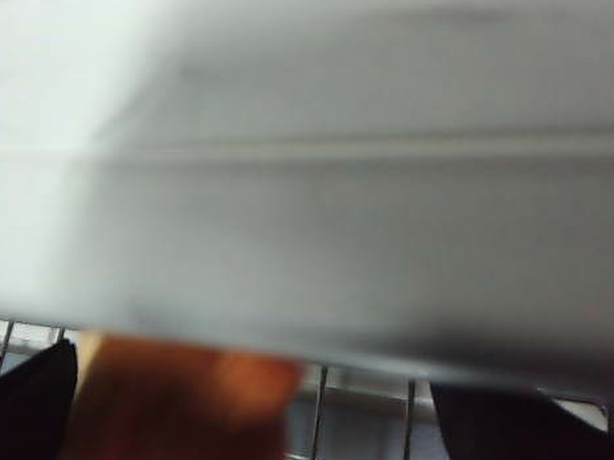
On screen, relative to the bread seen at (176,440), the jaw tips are higher.
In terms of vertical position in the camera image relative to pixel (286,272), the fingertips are further down.
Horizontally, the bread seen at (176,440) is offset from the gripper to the left.
